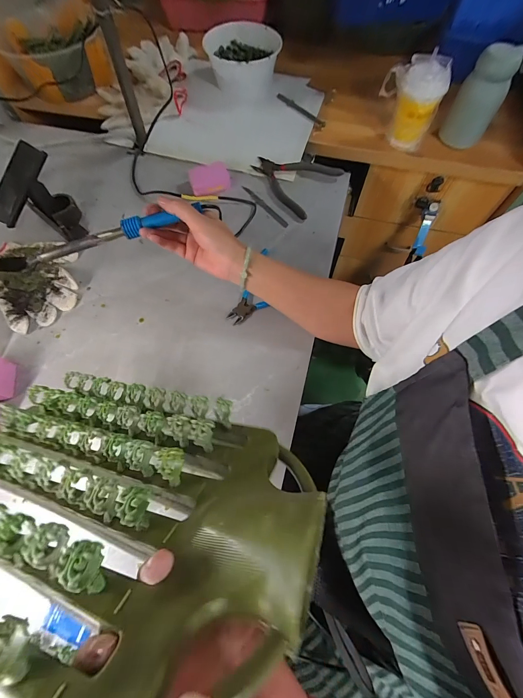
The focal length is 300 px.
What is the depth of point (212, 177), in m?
0.589
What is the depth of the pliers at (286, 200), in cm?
59.3
